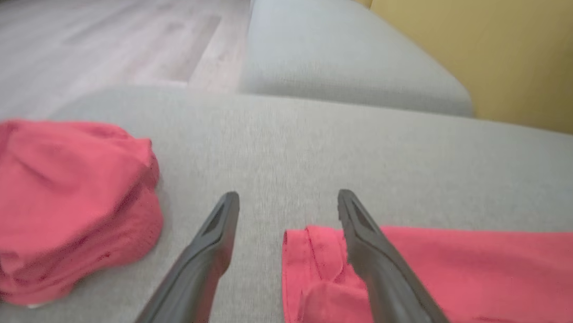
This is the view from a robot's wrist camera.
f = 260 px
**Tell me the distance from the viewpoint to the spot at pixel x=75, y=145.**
Maybe 155 mm.

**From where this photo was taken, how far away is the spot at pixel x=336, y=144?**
It's 295 mm away.

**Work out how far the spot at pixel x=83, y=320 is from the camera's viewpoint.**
Approximately 139 mm.

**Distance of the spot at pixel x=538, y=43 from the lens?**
522 mm, roughly.

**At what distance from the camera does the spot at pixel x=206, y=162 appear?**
I'd estimate 248 mm.

